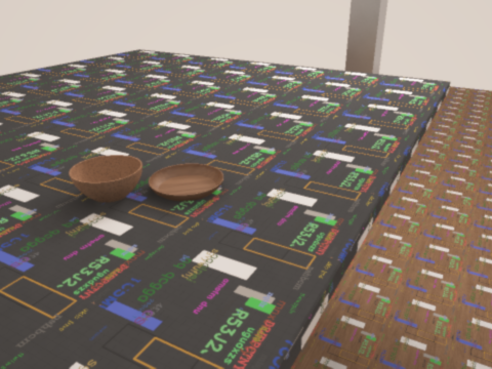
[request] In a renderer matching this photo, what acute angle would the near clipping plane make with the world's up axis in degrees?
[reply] Roughly 26°
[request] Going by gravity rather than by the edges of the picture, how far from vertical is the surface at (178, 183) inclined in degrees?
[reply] Roughly 90°
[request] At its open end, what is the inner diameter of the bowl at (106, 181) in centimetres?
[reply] Roughly 8.8 centimeters
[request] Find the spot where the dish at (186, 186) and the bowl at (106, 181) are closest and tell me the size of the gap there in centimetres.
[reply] Roughly 1.2 centimeters
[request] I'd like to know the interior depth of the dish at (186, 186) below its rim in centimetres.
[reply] Roughly 1.4 centimeters
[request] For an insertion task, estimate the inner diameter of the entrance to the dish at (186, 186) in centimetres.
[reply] Roughly 10.0 centimeters
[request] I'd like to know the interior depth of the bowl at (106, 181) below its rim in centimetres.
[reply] Roughly 3.5 centimeters
